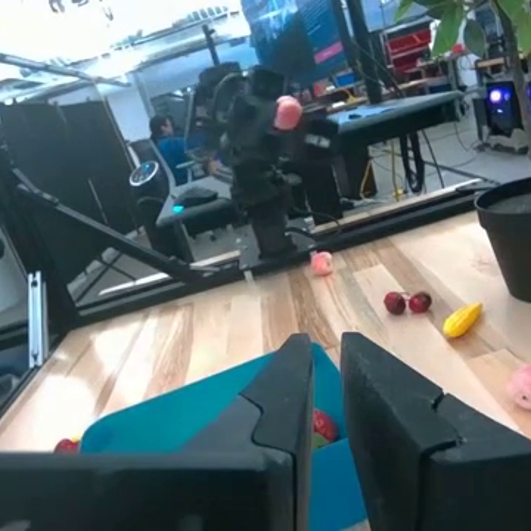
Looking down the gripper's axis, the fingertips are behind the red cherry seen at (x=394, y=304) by 0.370 meters.
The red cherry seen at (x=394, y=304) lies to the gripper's right.
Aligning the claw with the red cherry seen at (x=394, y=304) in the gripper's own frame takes 0.111 meters right and 0.162 meters down.
